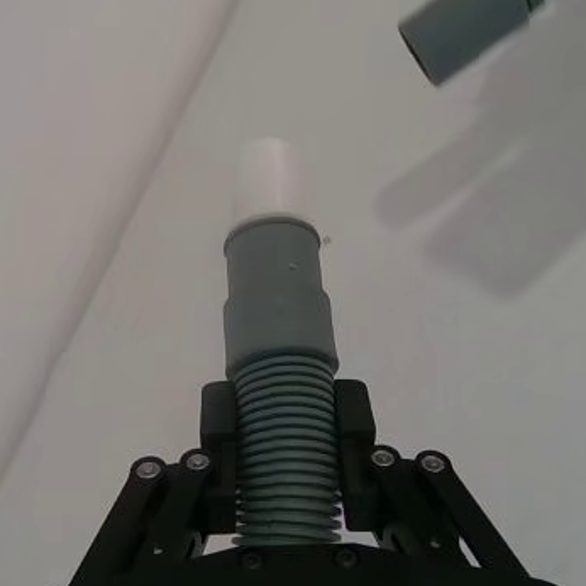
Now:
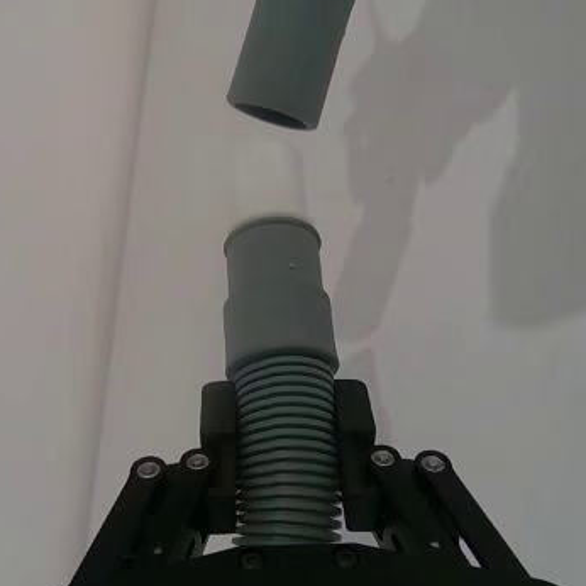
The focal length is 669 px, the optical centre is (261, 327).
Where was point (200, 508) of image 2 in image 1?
on the gripper
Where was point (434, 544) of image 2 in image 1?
on the gripper
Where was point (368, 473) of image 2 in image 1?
on the gripper
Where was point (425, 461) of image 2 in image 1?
on the gripper
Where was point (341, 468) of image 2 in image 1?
on the gripper
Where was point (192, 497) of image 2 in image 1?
on the gripper
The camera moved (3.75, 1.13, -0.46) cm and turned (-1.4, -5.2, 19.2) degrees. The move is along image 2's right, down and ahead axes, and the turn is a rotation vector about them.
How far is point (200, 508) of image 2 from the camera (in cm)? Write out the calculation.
In image 1: it moves with the camera, so can't triangulate
Depth ≈ 12.5 cm
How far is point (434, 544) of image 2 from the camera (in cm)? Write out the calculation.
In image 1: it moves with the camera, so can't triangulate
Depth ≈ 11.1 cm
